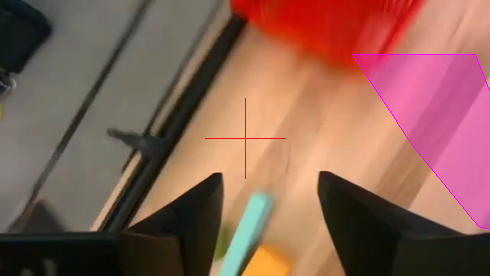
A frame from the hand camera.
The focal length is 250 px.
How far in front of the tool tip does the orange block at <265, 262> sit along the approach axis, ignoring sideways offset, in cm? 7.2cm.
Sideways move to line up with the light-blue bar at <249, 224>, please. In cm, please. 0.8cm to the left.
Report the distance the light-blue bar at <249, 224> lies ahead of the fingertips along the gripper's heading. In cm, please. 7.5cm.
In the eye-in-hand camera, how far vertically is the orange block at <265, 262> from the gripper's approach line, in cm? 12.1cm down.
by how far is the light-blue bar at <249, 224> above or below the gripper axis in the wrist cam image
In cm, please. 8.2cm down.
